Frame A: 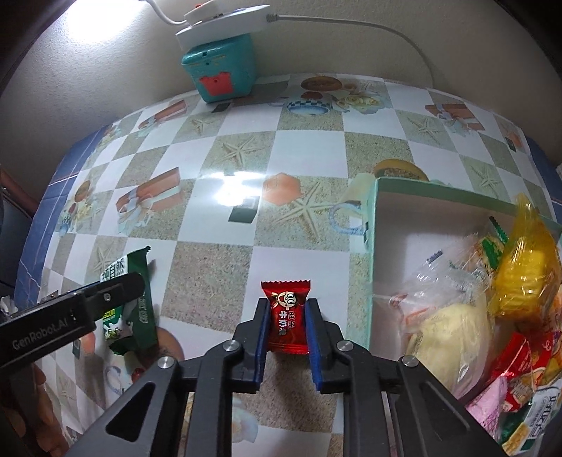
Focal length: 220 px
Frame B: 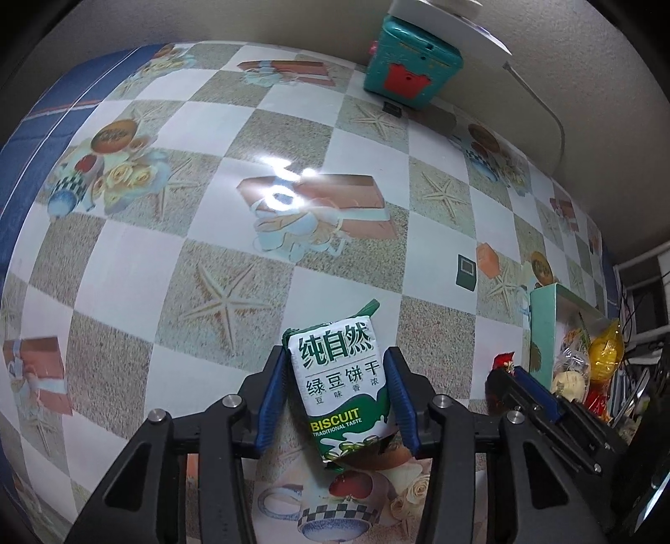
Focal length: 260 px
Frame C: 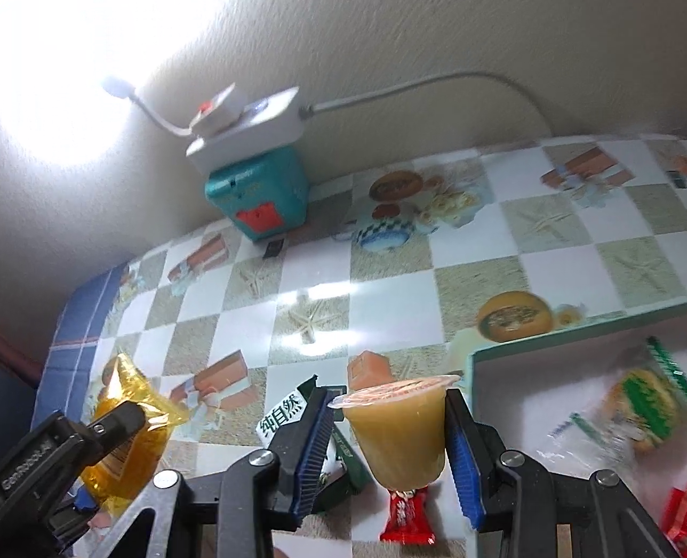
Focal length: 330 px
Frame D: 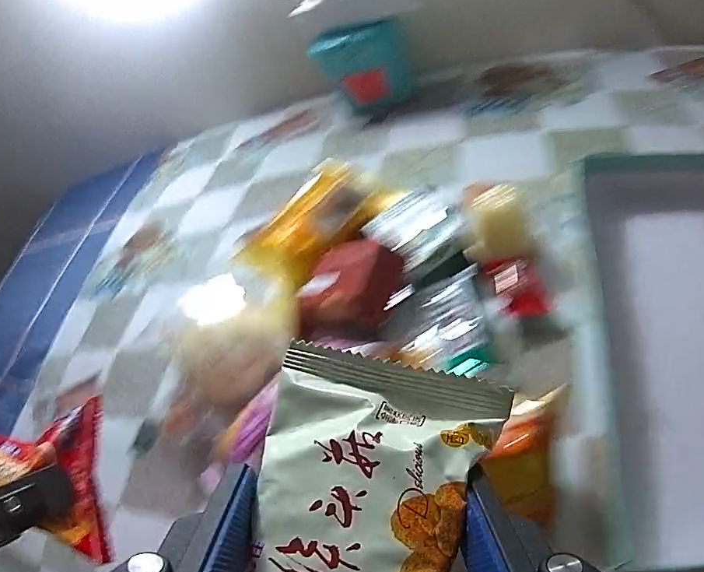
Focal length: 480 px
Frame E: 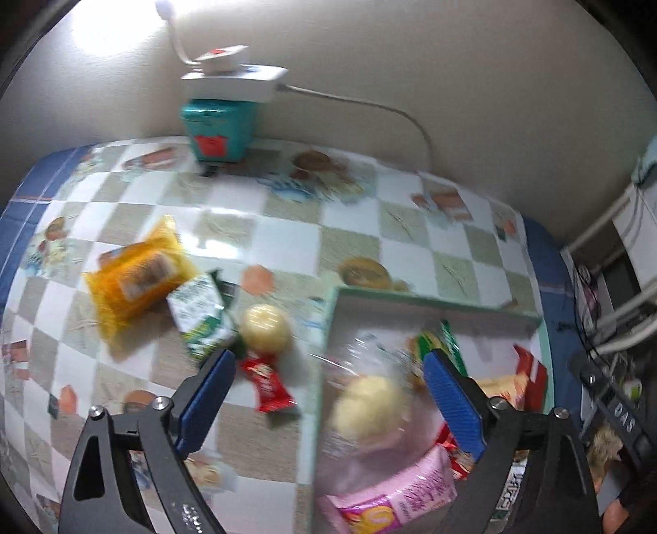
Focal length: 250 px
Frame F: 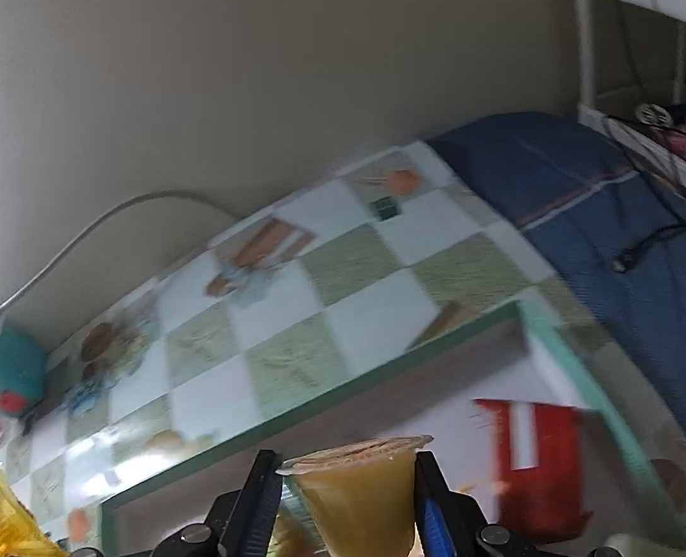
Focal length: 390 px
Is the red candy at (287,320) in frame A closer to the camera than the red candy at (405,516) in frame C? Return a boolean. true
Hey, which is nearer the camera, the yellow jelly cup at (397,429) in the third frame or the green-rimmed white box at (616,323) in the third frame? the yellow jelly cup
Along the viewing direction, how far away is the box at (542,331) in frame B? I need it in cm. roughly 16.8 centimeters
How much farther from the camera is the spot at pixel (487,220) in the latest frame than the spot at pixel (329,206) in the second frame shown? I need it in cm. 13.0 centimeters
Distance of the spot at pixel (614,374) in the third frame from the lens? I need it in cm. roughly 14.3 centimeters
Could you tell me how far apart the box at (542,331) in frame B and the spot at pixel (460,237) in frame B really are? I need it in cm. roughly 11.5 centimeters
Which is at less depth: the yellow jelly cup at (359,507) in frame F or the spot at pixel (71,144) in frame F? the yellow jelly cup at (359,507) in frame F
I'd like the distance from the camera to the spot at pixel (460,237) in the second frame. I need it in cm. roughly 18.3 centimeters
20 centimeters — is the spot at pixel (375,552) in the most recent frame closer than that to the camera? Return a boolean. true
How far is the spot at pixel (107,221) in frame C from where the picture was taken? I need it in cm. roughly 40.4 centimeters
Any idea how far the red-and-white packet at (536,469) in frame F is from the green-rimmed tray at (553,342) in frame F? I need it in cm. roughly 7.1 centimeters
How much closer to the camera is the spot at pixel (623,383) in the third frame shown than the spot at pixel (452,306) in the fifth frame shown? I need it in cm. 10.2 centimeters
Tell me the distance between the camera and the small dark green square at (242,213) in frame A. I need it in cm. roughly 16.2 centimeters
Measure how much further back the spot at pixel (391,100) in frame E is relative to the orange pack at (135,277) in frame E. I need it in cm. roughly 9.9 centimeters
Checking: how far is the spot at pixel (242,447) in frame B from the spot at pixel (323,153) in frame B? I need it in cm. roughly 18.0 centimeters
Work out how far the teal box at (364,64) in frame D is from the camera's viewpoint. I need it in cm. roughly 41.0 centimeters
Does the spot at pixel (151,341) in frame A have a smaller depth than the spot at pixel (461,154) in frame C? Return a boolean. true
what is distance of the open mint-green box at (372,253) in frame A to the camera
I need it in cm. roughly 10.6 centimeters
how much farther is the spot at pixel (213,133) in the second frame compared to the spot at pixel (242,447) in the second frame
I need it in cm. roughly 8.5 centimeters
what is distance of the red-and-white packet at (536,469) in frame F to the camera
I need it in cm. roughly 14.0 centimeters
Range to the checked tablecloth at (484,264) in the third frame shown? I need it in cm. roughly 22.9 centimeters
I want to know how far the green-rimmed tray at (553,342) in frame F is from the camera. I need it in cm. roughly 18.3 centimeters
